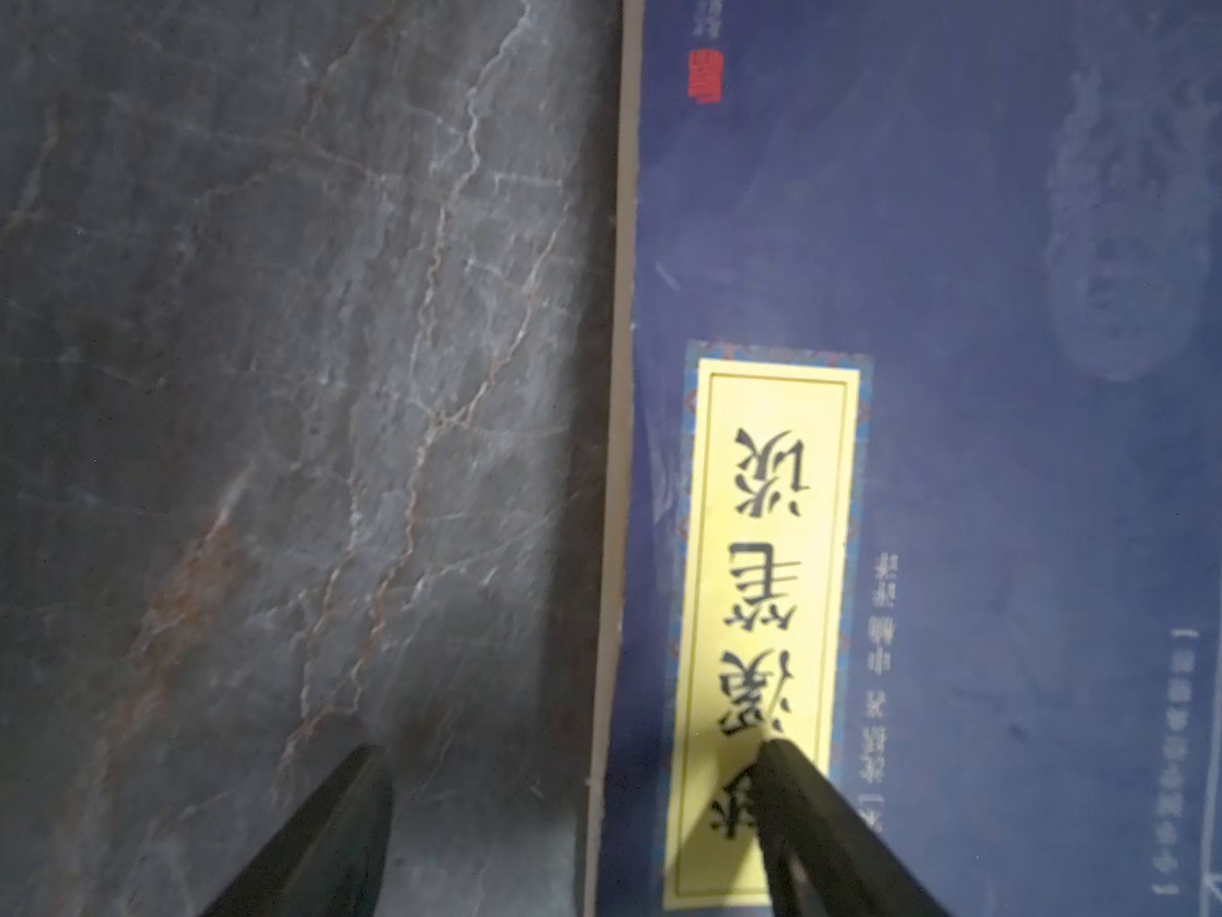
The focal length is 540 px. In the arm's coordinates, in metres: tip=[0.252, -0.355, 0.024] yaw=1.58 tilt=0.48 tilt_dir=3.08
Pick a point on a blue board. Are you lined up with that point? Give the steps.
Blue board: pixel (987, 194)
Spot straight below the gripper: (556, 750)
Gap right in the picture: about 0.075 m
Gap up in the picture: about 0.097 m
Picture right, in the arm's axes = (cos(yaw), sin(yaw)) = (cos(1.58), sin(1.58)) = (-0.009, 1.000)
Picture up, in the arm's axes = (-sin(yaw), cos(yaw)) = (-1.000, -0.009)
Move = gap right * picture right + gap up * picture up = 0.075 * (-0.009, 1.000) + 0.097 * (-1.000, -0.009) = (-0.098, 0.074) m
Goal = tip + move = (0.252, -0.355) + (-0.098, 0.074) = (0.154, -0.281) m
Distance to move = sqrt((-0.098)^2 + 0.074^2) = 0.123 m
Lined up (within 0.02 m)? 0.123 >= 0.02, so no
